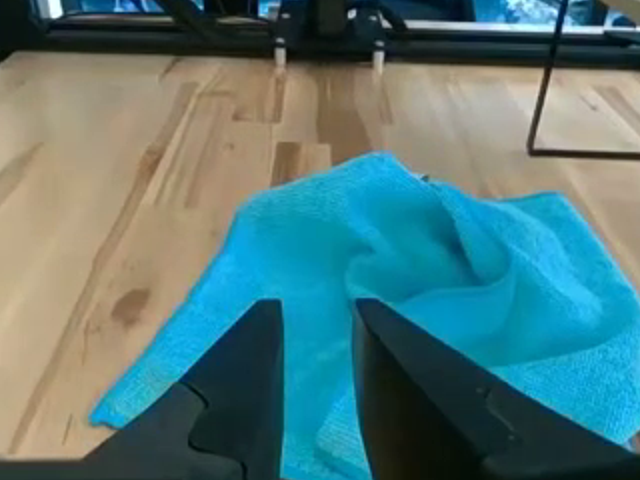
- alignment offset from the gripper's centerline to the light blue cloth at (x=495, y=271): 10.0 centimeters right; 7.9 centimeters down
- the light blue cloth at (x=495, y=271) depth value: 31.0 centimeters
